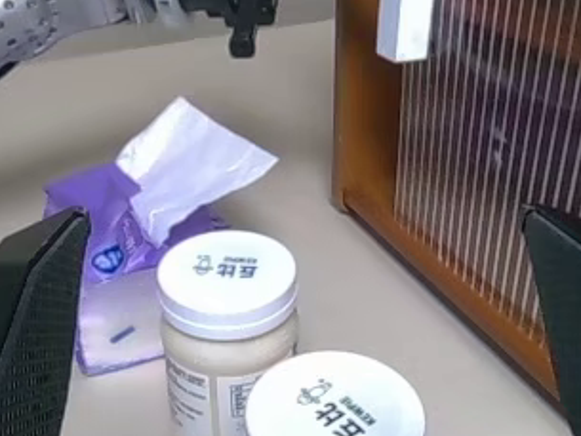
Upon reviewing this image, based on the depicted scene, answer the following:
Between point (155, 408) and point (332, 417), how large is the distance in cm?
14.6

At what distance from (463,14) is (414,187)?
0.107 metres

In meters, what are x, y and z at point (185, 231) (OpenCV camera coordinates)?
(-0.057, 0.007, 0.401)

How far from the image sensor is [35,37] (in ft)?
1.235

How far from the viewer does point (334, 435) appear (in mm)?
226

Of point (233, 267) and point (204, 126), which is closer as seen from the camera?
point (233, 267)

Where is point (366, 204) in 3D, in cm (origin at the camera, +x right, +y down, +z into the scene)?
(4.6, -0.9, 46.3)

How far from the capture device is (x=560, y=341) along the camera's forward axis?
9.9cm

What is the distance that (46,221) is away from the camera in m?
0.099

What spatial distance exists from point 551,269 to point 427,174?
303mm

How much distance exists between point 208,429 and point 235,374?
32mm

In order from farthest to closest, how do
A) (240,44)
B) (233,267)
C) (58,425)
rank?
(240,44) > (233,267) > (58,425)

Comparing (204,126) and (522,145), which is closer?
(522,145)

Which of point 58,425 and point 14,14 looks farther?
point 14,14

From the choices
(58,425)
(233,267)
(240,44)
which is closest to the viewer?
(58,425)

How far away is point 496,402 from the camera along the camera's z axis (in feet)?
1.131

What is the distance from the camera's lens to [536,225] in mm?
107

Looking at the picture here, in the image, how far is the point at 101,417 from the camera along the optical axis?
345 mm

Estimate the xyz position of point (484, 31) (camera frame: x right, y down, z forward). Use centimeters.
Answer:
(8.7, -8.4, 33.5)

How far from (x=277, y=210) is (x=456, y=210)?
0.456ft

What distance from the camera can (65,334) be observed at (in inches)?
3.74

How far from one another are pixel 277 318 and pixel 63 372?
19.8 cm

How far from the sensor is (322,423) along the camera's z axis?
229mm
